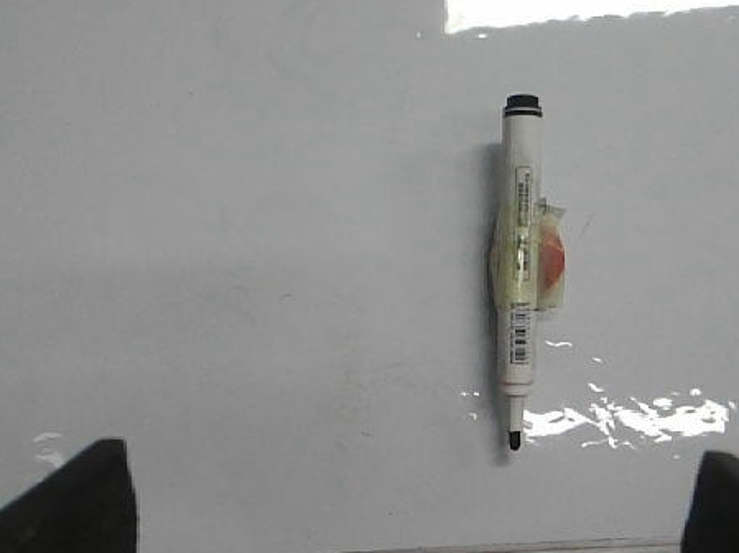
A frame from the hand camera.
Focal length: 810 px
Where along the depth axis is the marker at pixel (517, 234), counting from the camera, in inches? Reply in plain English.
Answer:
The depth of the marker at pixel (517, 234) is 12.4 inches.
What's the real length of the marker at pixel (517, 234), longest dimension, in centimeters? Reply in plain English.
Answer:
Judging from the image, the marker at pixel (517, 234) is about 13.9 centimeters long.
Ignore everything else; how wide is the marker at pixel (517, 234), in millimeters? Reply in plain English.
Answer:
Side to side, the width of the marker at pixel (517, 234) is about 17 millimeters.
